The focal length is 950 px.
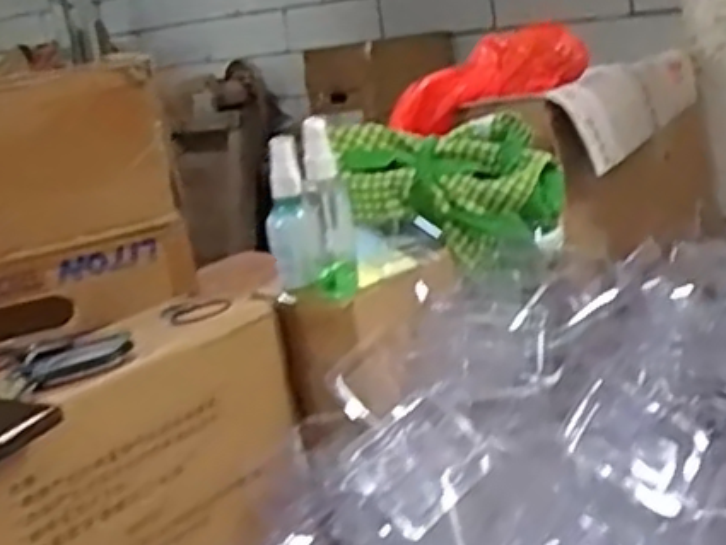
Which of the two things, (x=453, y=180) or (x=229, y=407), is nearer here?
(x=229, y=407)

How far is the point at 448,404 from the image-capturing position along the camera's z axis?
0.705 m

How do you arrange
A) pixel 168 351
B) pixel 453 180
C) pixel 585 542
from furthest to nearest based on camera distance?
1. pixel 453 180
2. pixel 168 351
3. pixel 585 542

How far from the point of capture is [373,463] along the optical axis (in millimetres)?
664

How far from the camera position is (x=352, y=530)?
2.085 feet

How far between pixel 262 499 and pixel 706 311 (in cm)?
39.1

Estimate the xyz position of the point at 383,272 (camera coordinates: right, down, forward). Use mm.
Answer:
(18, -2, 785)

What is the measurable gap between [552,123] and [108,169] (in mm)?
426

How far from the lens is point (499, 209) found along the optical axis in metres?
0.820

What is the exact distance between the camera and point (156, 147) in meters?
0.919

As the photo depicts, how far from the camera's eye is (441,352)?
744 millimetres

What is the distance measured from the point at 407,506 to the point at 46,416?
23.4cm

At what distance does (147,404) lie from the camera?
68.1 cm

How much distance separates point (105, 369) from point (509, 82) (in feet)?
1.654

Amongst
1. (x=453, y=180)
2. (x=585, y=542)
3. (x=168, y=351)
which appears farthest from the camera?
(x=453, y=180)

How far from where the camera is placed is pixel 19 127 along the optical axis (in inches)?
33.82

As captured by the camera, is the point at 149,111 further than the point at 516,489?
Yes

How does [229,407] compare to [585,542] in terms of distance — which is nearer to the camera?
[585,542]

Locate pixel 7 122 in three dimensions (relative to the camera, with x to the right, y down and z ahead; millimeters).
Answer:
(-313, -136, 856)

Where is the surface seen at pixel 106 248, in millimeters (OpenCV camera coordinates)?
(-237, -26, 911)

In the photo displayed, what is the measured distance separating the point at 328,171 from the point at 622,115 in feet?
1.226

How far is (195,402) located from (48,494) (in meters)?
0.116

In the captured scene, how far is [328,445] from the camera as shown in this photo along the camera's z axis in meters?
0.678
